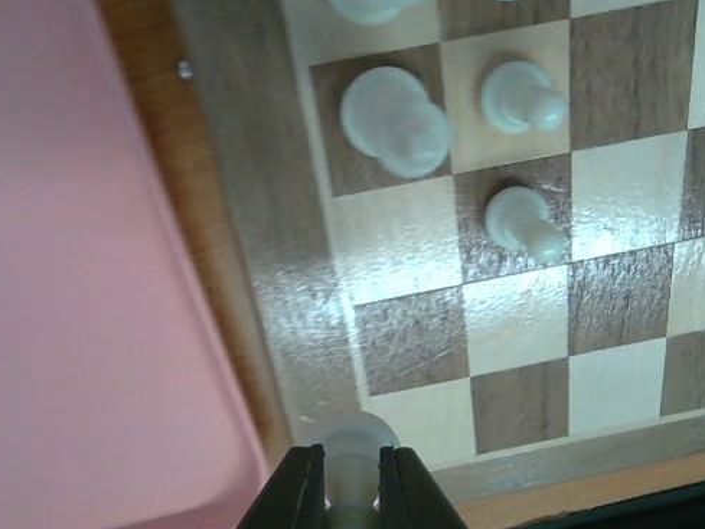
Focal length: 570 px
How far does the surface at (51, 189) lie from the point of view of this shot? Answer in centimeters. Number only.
14.9
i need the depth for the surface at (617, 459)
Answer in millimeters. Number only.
183
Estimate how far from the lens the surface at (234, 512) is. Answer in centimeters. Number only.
19.4
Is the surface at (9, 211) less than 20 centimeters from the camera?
Yes.
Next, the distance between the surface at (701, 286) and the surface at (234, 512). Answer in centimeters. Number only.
16.6
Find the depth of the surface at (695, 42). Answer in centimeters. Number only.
13.2
